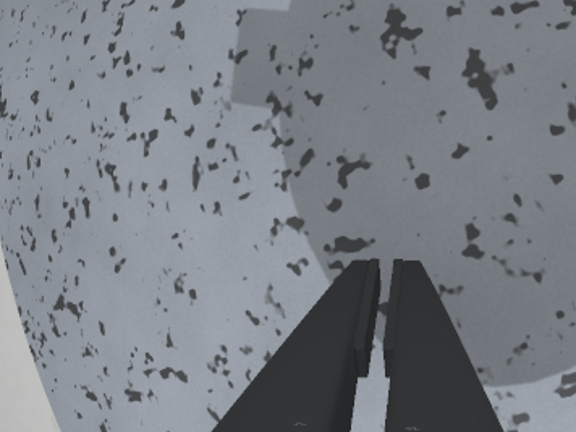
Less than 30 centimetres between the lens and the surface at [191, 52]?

Yes

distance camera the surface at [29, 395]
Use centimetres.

Roughly 176.0 centimetres

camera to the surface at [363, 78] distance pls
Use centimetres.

Roughly 11.1 centimetres

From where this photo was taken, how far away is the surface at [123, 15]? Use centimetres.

Roughly 14.9 centimetres

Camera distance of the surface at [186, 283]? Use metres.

Roughly 0.135 metres

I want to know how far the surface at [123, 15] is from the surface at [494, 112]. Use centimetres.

Roughly 11.5 centimetres

